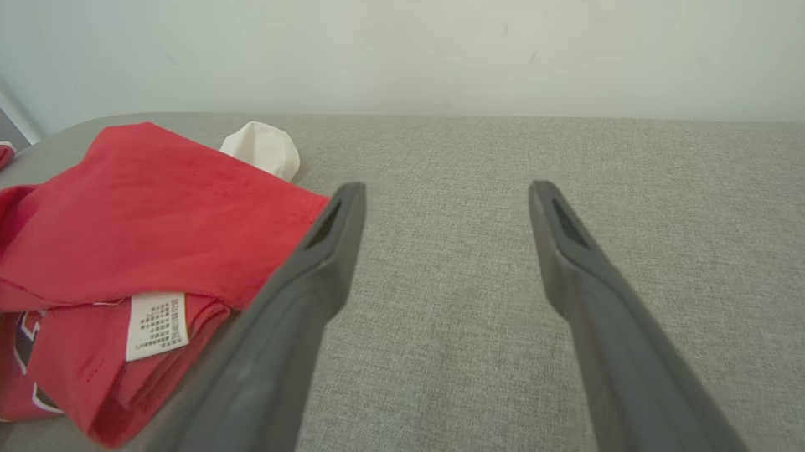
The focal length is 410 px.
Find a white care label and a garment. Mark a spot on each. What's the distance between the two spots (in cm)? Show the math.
White care label: at (157, 336), depth ≈ 17.4 cm
Garment: at (161, 218), depth ≈ 21.4 cm
Gap in the image plane ≈ 5.5 cm
Depth gap = 21.4 - 17.4 = 4.0 cm
Distance = √(gap in the image plane² + depth gap²) = √(5.5² + 4.0²) = 6.8 cm
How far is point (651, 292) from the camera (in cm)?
19.8
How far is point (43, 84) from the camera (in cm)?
74.3
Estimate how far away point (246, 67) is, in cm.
58.9
